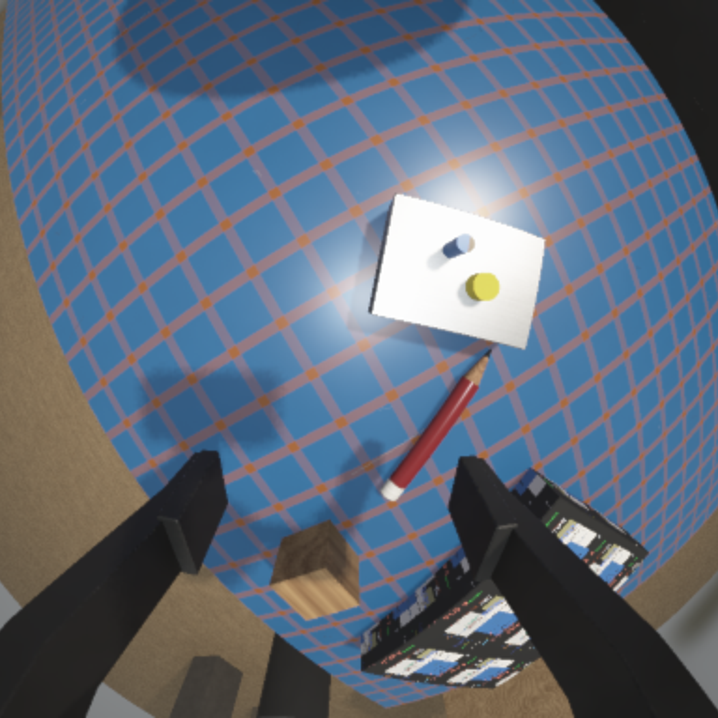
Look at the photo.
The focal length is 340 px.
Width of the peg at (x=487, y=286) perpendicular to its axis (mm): 12
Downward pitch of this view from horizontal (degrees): 80
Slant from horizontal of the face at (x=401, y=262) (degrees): 0
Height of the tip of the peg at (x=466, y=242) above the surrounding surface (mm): 19
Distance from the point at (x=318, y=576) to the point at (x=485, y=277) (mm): 157
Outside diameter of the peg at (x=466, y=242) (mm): 7
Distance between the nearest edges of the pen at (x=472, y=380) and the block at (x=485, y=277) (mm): 4
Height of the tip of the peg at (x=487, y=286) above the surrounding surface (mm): 10
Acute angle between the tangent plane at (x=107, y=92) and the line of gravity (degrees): 90
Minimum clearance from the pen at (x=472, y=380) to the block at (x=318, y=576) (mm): 37
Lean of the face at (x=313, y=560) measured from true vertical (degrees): 0
